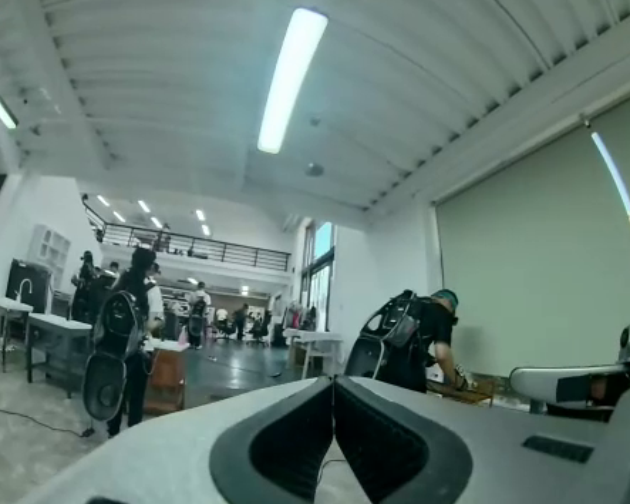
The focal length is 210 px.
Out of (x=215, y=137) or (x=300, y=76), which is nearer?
(x=300, y=76)

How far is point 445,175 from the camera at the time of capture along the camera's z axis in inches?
77.69

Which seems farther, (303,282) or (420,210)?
(303,282)

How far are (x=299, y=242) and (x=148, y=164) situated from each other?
3642 millimetres

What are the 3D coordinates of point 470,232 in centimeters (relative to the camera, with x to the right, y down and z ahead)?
(151.2, -21.2, 183.4)

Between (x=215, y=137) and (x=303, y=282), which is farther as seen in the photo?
(x=303, y=282)

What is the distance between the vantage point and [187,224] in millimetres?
4887

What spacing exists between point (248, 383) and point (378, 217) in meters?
2.903

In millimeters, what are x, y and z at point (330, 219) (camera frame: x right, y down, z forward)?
(224, -463, 3089)

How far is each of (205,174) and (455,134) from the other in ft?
9.377

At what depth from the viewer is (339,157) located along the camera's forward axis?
2260mm

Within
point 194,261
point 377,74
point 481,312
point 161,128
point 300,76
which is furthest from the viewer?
point 194,261

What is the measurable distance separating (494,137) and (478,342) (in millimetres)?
1801

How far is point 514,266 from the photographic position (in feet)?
4.491

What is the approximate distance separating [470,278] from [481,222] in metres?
0.543

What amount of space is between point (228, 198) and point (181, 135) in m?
0.931

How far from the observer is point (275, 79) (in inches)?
46.07

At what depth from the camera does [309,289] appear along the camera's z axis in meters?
5.300

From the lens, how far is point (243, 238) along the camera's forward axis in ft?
16.483

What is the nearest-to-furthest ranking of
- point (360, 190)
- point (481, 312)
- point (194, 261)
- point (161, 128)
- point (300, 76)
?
point (300, 76), point (481, 312), point (161, 128), point (360, 190), point (194, 261)

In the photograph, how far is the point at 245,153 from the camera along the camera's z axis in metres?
2.149

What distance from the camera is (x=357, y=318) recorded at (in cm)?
311.3

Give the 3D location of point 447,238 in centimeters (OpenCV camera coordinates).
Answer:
(141.2, -16.4, 208.8)
